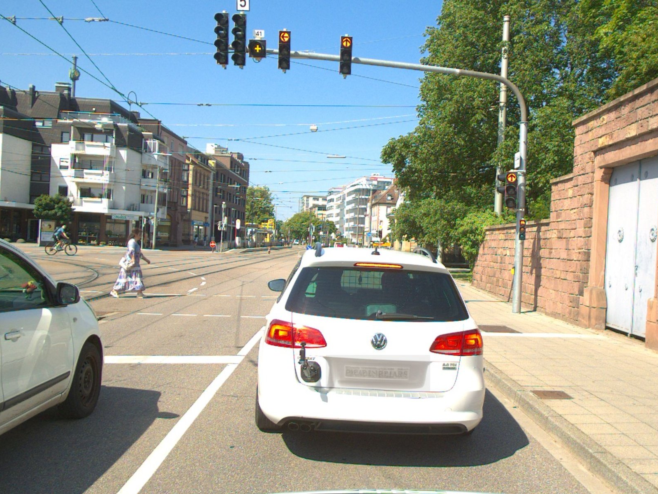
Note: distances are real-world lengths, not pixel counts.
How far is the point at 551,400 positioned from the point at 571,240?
7930mm

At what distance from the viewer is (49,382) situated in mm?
4815

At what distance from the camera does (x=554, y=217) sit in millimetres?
14829

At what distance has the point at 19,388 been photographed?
435cm

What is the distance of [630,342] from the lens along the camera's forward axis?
10.2 m

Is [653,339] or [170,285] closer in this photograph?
[653,339]

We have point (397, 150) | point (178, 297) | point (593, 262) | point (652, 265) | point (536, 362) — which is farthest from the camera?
point (397, 150)

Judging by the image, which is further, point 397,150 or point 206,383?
point 397,150

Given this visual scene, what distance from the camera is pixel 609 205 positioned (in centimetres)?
1234

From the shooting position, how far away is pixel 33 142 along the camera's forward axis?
71.9m

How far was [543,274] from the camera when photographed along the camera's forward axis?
15695mm

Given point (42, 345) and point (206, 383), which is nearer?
point (42, 345)

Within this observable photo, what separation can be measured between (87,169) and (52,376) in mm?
71707

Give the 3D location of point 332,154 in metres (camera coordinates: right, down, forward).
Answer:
(0.27, -7.79, 58.91)

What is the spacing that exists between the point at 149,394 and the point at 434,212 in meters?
36.4

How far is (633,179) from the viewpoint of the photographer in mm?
11306

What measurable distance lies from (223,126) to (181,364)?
36928mm

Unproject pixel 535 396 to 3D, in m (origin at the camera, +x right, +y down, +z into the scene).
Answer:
(1.98, 1.37, 6.31)

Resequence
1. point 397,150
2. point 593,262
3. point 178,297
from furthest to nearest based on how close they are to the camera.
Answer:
point 397,150 > point 178,297 > point 593,262

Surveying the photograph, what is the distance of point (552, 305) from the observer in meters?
14.7

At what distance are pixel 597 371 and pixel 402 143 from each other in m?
20.1

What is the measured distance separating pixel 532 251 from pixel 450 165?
1090 cm

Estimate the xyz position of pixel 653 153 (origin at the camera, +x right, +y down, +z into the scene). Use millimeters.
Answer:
(5171, -1421, 10345)
